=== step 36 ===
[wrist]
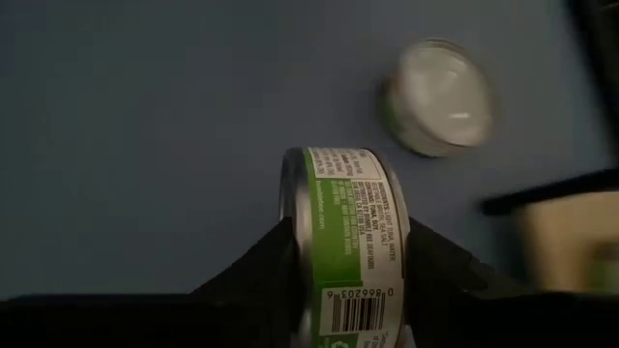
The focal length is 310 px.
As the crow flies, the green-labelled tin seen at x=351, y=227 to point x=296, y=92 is 15.7 cm.
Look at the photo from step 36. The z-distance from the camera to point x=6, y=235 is 15.2 cm.
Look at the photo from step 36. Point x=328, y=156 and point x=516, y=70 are 30.5 cm apart.
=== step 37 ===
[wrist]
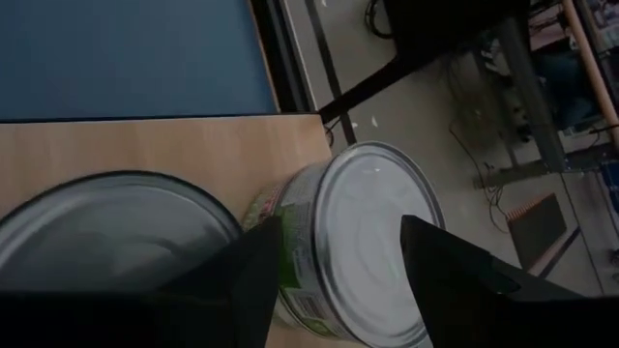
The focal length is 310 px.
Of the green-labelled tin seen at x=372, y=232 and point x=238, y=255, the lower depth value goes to point x=238, y=255.
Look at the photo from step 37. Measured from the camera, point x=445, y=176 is 201.9 cm away.
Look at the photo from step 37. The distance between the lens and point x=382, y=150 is 14.2 cm.
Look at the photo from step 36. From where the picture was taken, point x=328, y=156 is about 10.4 cm away.
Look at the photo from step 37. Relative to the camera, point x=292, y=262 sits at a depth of 11.7 cm.
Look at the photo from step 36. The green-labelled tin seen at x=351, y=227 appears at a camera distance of 8.7 cm.
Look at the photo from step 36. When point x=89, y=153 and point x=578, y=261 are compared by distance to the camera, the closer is point x=89, y=153.
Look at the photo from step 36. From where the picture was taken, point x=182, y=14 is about 21.2 cm away.
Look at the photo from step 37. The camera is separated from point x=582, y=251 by 323.9 cm.
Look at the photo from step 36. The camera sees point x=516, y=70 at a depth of 31.2 cm.
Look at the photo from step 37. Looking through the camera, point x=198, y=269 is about 6.6 cm away.
